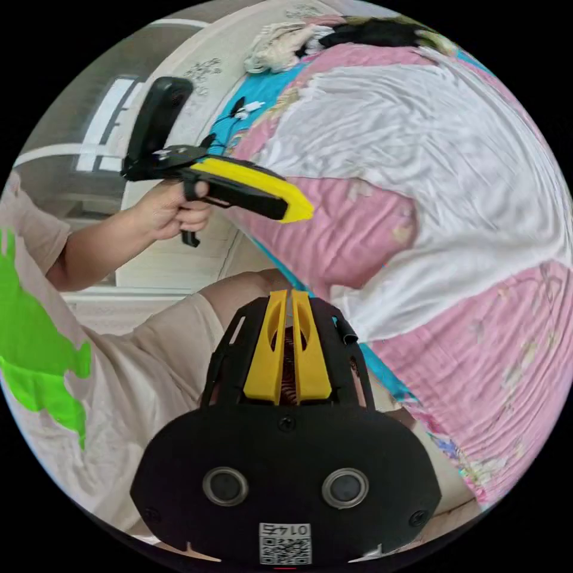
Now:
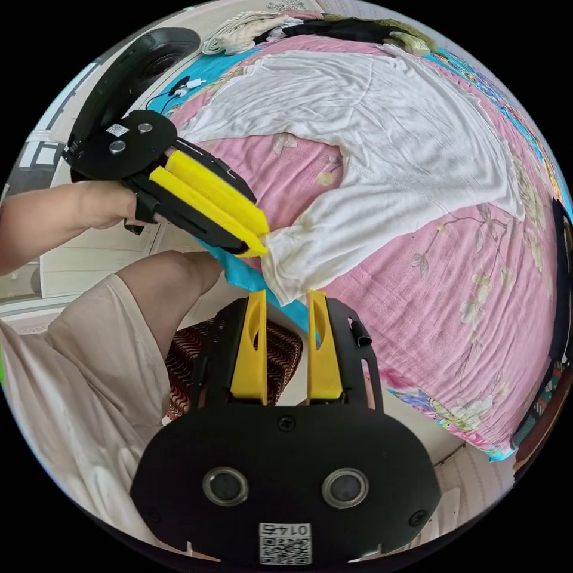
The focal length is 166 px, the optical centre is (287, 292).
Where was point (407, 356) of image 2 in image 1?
[447, 408]
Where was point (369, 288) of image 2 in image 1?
[428, 346]
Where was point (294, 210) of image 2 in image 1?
[371, 265]
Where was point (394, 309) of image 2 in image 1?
[445, 367]
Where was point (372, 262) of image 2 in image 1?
[435, 324]
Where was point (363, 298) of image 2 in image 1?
[421, 354]
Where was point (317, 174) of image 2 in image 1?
[392, 228]
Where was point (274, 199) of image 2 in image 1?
[352, 250]
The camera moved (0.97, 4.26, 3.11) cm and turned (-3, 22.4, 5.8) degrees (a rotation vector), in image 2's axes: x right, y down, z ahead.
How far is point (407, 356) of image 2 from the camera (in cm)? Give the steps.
In image 1: (447, 408)
Lens distortion: too large to triangulate
Depth by eye ≈ 15.9 cm
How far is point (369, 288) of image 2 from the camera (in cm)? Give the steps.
In image 1: (428, 346)
Lens distortion: too large to triangulate
Depth by eye ≈ 16.1 cm
